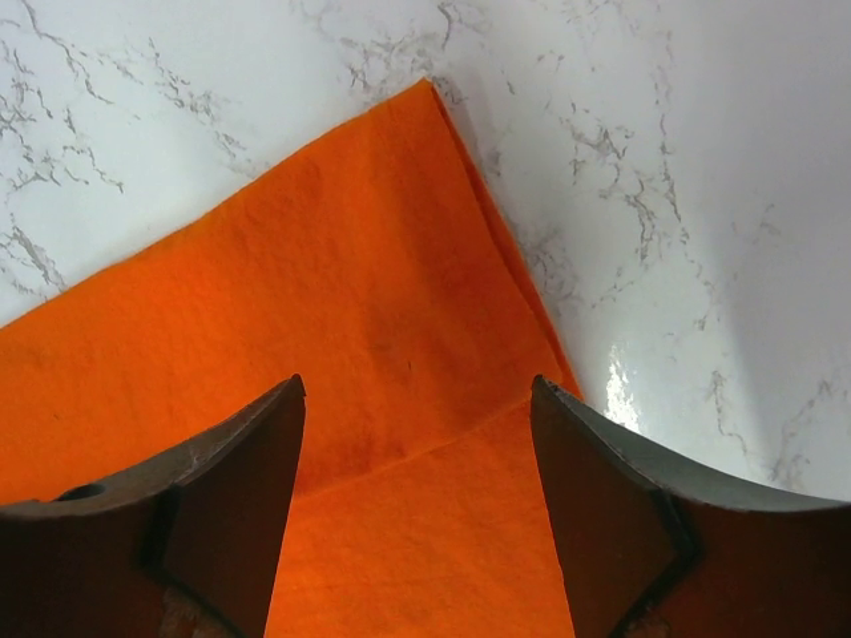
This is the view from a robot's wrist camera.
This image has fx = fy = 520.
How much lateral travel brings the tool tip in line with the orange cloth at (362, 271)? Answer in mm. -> 19 millimeters to the left or so.
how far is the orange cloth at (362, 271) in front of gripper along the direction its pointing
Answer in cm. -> About 5.1 centimeters, forward only.
